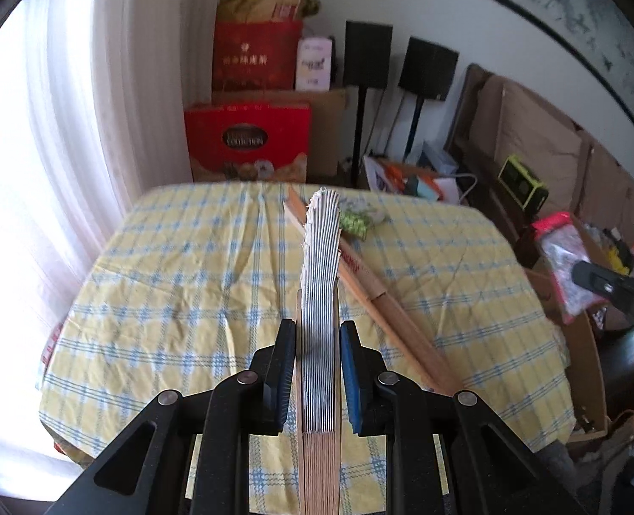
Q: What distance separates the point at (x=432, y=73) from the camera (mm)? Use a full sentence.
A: Looking through the camera, the point at (x=432, y=73) is about 672 mm away.
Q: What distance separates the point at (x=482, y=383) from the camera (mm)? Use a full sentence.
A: Looking through the camera, the point at (x=482, y=383) is about 192 mm away.
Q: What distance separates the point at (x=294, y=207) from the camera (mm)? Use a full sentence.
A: Looking through the camera, the point at (x=294, y=207) is about 325 mm away.
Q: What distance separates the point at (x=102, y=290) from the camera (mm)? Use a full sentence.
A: Looking through the camera, the point at (x=102, y=290) is about 229 mm away.
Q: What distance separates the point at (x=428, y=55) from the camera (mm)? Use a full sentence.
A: Looking through the camera, the point at (x=428, y=55) is about 631 mm away.
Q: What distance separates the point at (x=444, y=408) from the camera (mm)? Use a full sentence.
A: Looking through the camera, the point at (x=444, y=408) is about 66 mm away.
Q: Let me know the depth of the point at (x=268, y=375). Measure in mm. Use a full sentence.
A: In camera coordinates, the point at (x=268, y=375) has a depth of 79 mm.
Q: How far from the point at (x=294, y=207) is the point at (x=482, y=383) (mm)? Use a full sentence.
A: Taking depth into account, the point at (x=482, y=383) and the point at (x=294, y=207) are 293 mm apart.
